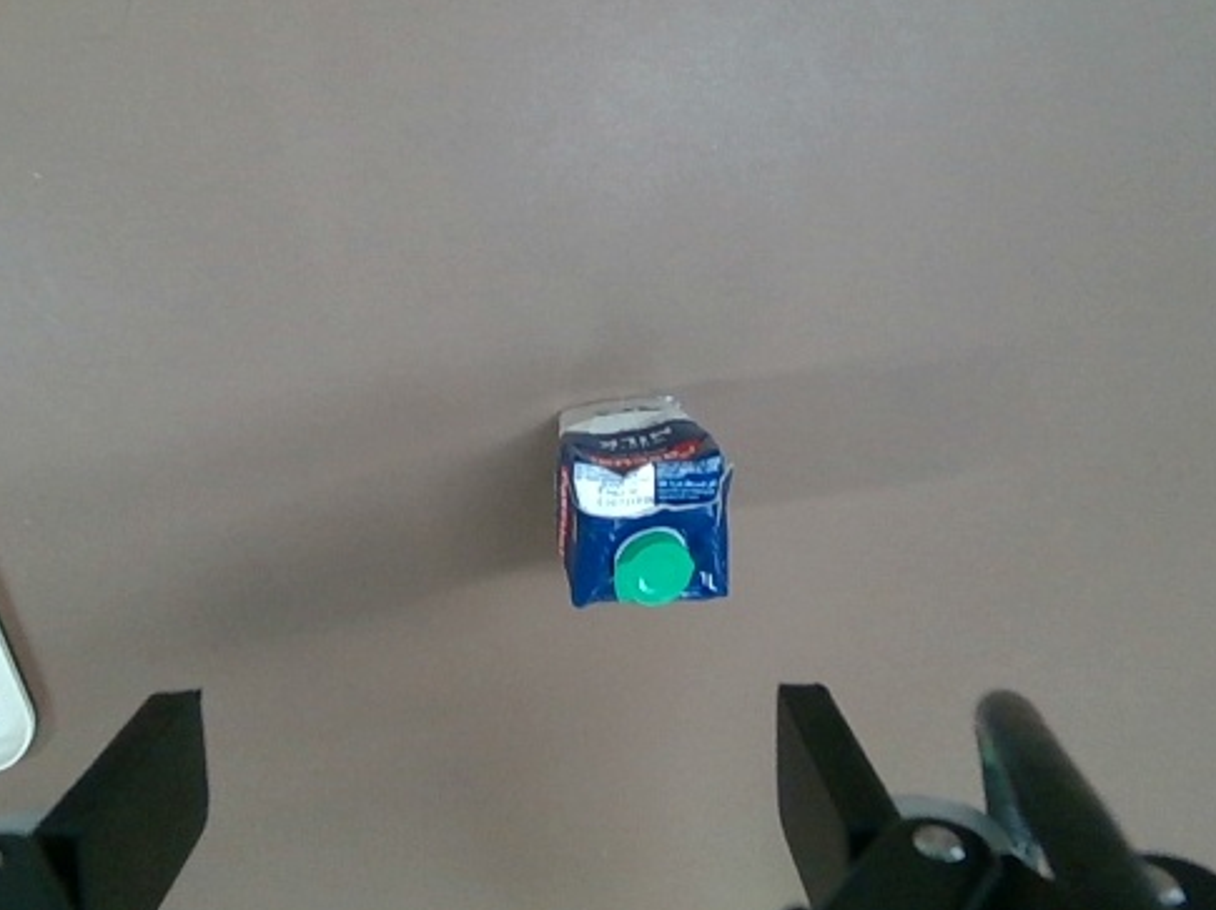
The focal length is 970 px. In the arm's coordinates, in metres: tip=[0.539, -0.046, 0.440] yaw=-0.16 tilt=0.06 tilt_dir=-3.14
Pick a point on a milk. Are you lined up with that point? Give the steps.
Milk: pixel (643, 525)
Going straight down, the gripper lands at: (571, 356)
Offset right in the image: about 0.036 m
Offset up in the image: about -0.049 m
Image right, in the arm's axes = (cos(yaw), sin(yaw)) = (cos(-0.16), sin(-0.16)) = (0.987, -0.159)
Image up, in the arm's axes = (-sin(yaw), cos(yaw)) = (0.159, 0.987)
Move = offset right * image right + offset up * image up = 0.036 * (0.987, -0.159) + (-0.049) * (0.159, 0.987) = (0.028, -0.054) m
New position = tip + move = (0.539, -0.046) + (0.028, -0.054) = (0.567, -0.100) m
Length of the move = sqrt(0.028^2 + (-0.054)^2) = 0.061 m
Lined up (within 0.02 m)? 0.061 >= 0.02, so no
